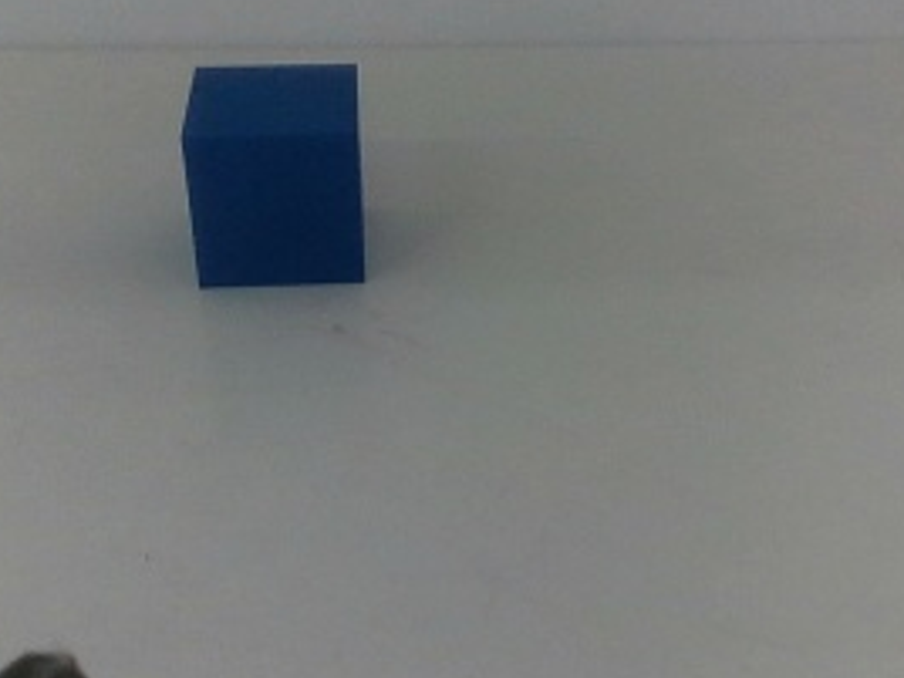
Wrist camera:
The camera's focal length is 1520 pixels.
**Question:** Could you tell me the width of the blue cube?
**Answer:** 5.0 centimeters.

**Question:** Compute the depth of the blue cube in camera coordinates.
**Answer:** 45.2 centimeters.

